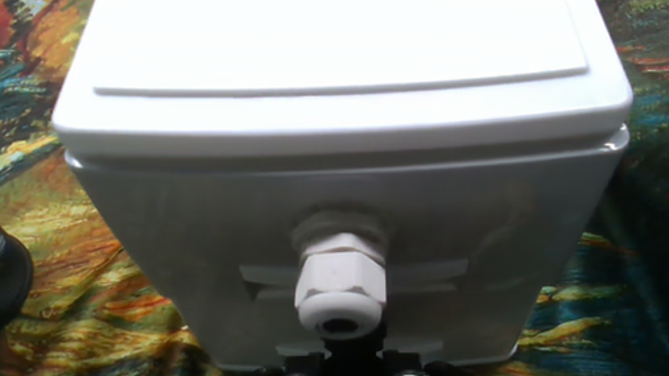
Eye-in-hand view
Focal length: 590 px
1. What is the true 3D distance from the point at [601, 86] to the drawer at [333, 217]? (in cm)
8.9
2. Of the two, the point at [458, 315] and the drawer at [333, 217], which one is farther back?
point at [458, 315]
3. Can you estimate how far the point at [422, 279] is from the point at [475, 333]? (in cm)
8.8
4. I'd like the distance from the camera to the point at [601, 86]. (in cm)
17.1
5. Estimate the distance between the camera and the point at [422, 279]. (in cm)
22.9
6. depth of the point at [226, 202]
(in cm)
19.0
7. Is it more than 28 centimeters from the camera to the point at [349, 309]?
no
